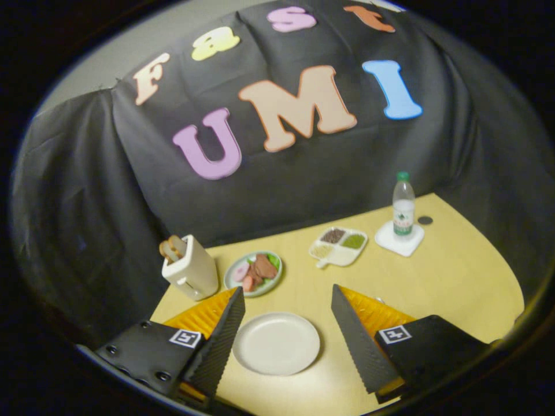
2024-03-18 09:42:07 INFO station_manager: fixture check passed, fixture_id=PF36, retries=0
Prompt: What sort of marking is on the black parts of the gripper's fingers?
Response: Each one has a small square black-and-white marker on it.

Prompt: Could you estimate how far the surface at (399, 295) is from the camera?
Response: 12.7 inches

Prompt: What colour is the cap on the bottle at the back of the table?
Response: The bottle's cap is green.

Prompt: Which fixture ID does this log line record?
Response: PF36

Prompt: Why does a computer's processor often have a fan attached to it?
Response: The fan helps carry away heat so the processor doesn't overheat.

Prompt: Along the camera's depth axis, how much farther is the surface at (212, 159) than the surface at (348, 233)?
Response: 5.4 inches

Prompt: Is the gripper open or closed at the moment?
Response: The gripper is open, with a wide gap between its two fingers.

